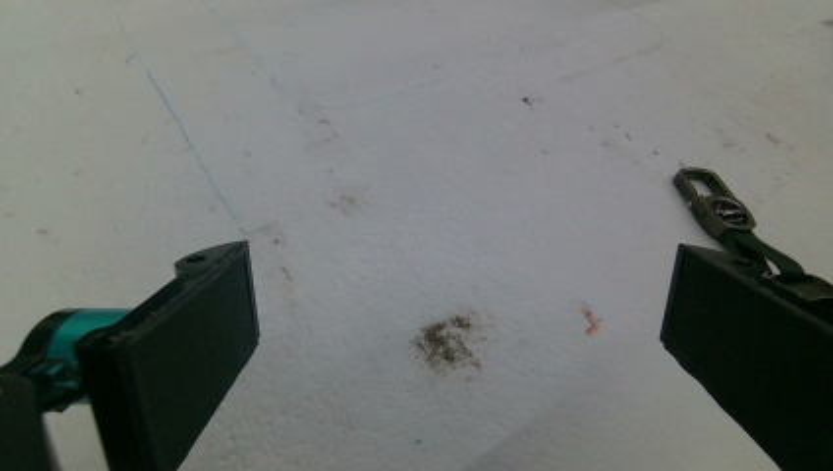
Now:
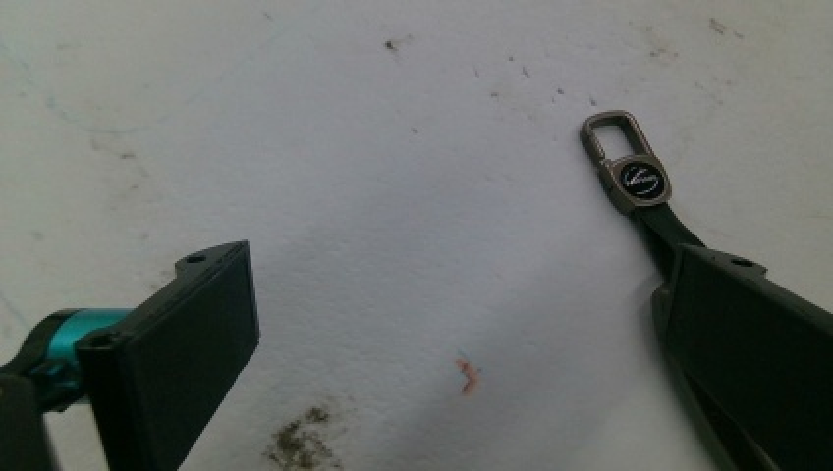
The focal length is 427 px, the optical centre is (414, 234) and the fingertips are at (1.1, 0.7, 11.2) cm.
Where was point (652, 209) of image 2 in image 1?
[740, 232]
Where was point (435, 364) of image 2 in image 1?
[562, 307]
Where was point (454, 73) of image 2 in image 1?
[574, 126]
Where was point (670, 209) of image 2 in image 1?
[755, 235]
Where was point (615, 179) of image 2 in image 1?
[709, 207]
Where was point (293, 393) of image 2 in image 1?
[441, 302]
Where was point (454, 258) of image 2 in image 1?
[577, 237]
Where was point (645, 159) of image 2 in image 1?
[730, 200]
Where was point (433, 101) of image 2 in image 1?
[558, 138]
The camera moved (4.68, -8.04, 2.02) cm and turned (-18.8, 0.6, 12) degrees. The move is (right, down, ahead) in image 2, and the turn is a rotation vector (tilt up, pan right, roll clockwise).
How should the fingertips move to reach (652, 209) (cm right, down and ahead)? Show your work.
In image 1: (740, 232)
Lens distortion: small
Corrected for the turn = (740, 232) rotated by (18.8, -0.6, -12) degrees = (737, 13)
Disparity in y = 13 - 209 = -196 px
Pixels from centre = 13 - 234 = -221 px
Depth = (focal length * move down - pixels from centre * move ahead) / disparity = (427 * (-8.04) - (-221) * 2.02) / (-196) = (-3433.08 - (-446.42)) / (-196) = -2986.66 / (-196) = 15.2 cm
Right of the camera = (x - centre x) * depth / focal length = (652 - 414) * 15.2 / 427 = 8.5 cm
Down from the camera = (y - centre y) * depth / focal length = (209 - 234) * 15.2 / 427 = -0.9 cm
Offset = (right, down, depth) - fingertips = (8.5, -0.9, 15.2) - (1.1, 0.7, 11.2) = (7.4, -1.6, 4.0) cm
Would the fingertips close on that exact spot? no
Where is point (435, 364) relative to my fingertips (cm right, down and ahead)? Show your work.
In image 1: (562, 307)
Lens distortion: small
Corrected for the turn = (562, 307) rotated by (18.8, -0.6, -12) degrees = (556, 134)
Disparity in y = 134 - 364 = -230 px
Pixels from centre = 134 - 234 = -100 px
Depth = (focal length * move down - pixels from centre * move ahead) / disparity = (427 * (-8.04) - (-100) * 2.02) / (-230) = (-3433.08 - (-202)) / (-230) = -3231.08 / (-230) = 14.0 cm
Right of the camera = (x - centre x) * depth / focal length = (435 - 414) * 14.0 / 427 = 0.7 cm
Down from the camera = (y - centre y) * depth / focal length = (364 - 234) * 14.0 / 427 = 4.3 cm
Offset = (right, down, depth) - fingertips = (0.7, 4.3, 14.0) - (1.1, 0.7, 11.2) = (-0.4, 3.6, 2.8) cm
Would the fingertips close on that exact spot? no
